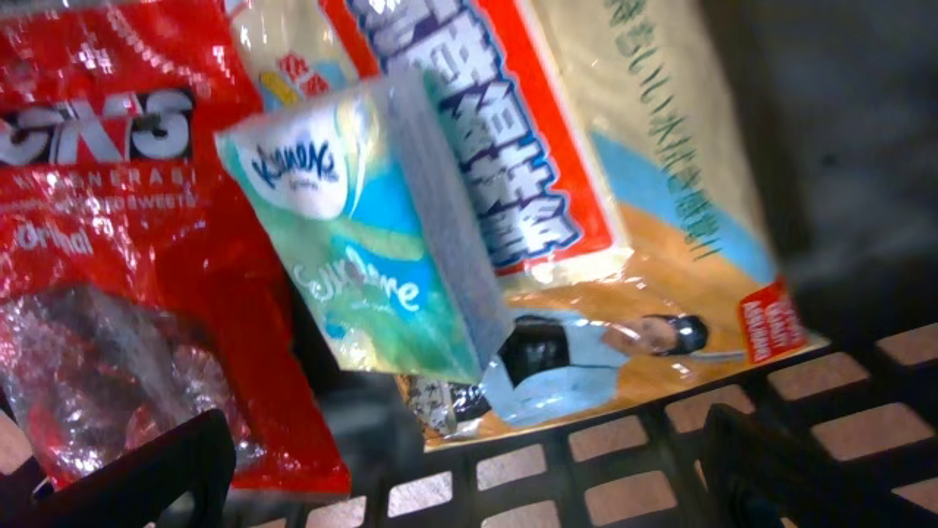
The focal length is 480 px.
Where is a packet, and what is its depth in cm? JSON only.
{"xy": [340, 163], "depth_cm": 10.1}
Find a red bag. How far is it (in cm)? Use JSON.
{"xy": [144, 308], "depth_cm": 14.0}
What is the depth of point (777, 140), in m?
0.152
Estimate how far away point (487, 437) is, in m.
0.172
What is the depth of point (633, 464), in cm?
15.7
